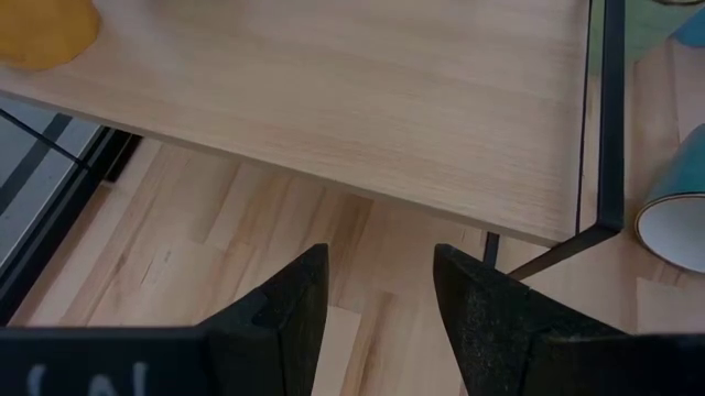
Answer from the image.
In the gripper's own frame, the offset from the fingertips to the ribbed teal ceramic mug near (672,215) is 260 mm to the right, 58 mm down and 184 mm forward.
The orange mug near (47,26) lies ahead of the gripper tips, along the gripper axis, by 144 mm.
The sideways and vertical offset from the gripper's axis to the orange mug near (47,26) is 200 mm to the left and 82 mm up.
